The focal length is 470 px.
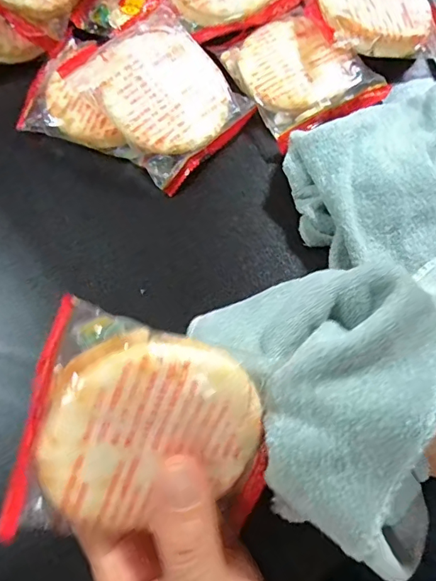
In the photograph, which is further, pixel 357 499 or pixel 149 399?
pixel 357 499

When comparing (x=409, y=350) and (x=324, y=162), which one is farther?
(x=324, y=162)

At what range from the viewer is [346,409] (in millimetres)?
173

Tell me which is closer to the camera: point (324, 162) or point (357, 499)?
point (357, 499)

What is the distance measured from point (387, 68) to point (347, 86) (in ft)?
0.117

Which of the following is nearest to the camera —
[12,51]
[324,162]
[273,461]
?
[273,461]

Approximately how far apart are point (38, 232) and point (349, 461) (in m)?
0.237

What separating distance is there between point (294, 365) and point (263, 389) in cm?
1.6

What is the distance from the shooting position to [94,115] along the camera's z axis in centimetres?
31.0

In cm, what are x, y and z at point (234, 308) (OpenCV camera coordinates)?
(0.8, 0.9, 22.7)

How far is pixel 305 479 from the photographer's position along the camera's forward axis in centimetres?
17.8

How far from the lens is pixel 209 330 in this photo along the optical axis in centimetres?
21.9

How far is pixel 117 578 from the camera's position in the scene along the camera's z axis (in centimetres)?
17.7

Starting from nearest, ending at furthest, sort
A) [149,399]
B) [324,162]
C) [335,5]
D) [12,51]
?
[149,399] < [324,162] < [335,5] < [12,51]

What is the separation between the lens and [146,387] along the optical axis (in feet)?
0.510

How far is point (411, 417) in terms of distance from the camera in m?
0.176

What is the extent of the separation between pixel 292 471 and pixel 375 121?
0.688 ft

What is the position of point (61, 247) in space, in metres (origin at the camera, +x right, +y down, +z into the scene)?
(-0.102, -0.028, 0.305)

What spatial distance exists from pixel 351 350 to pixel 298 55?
23.2cm

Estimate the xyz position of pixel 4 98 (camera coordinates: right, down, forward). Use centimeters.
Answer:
(-16.0, -14.3, 35.2)

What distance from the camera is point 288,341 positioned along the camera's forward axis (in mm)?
190

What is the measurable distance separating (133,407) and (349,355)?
8.0cm

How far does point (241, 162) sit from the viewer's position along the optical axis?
31.4cm
